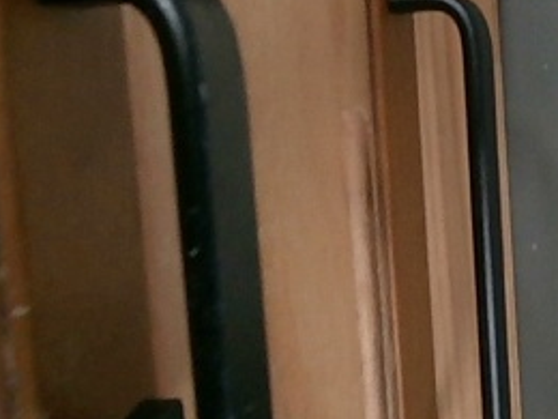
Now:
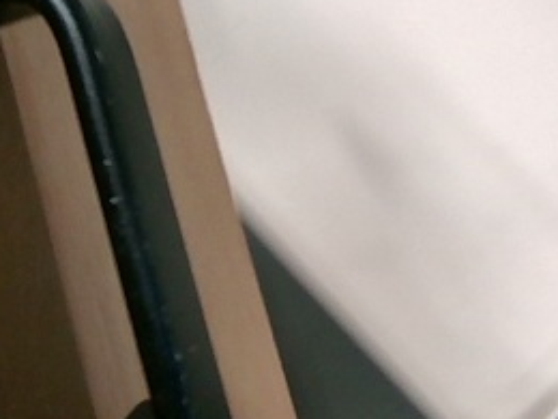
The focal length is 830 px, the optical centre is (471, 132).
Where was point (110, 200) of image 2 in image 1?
moved
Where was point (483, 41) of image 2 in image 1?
out of view
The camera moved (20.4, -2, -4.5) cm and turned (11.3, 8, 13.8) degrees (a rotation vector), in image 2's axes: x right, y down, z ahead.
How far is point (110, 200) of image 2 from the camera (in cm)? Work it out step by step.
Match in image 1: it moved, so can't triangulate
Depth by eye ≈ 13.2 cm
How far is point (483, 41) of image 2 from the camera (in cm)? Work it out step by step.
Match in image 1: out of view, so can't triangulate
Depth by eye ≈ 40.3 cm
